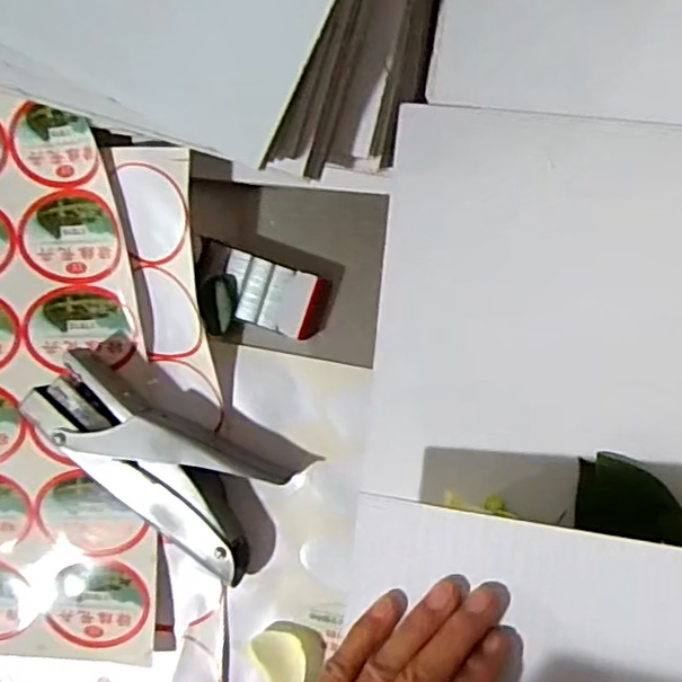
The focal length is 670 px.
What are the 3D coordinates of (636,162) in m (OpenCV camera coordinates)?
(0.140, -0.084, 0.305)

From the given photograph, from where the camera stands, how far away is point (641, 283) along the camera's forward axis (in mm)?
307

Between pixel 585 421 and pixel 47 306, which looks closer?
pixel 585 421

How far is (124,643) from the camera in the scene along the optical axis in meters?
0.405

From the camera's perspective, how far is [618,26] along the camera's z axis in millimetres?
310

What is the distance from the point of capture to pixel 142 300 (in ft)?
1.324

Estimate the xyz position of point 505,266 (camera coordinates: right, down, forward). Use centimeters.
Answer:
(8.1, -3.5, 32.1)

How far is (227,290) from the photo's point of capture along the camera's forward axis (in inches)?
15.07

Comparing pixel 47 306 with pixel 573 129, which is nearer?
pixel 573 129

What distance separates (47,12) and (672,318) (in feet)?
1.009

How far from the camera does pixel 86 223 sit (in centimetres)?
41.4

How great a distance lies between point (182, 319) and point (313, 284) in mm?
86

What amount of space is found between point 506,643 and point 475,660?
0.016 metres

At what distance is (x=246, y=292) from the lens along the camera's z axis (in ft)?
1.252

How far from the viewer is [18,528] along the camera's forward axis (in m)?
0.429

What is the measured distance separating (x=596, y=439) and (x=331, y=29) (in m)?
0.220

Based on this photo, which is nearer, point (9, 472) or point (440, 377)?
point (440, 377)

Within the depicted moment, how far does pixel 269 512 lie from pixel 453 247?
0.186m

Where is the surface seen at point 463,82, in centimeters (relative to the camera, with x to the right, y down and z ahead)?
(6.1, -12.3, 32.7)

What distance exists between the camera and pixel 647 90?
0.999 feet

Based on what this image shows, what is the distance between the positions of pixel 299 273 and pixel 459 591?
0.615 ft
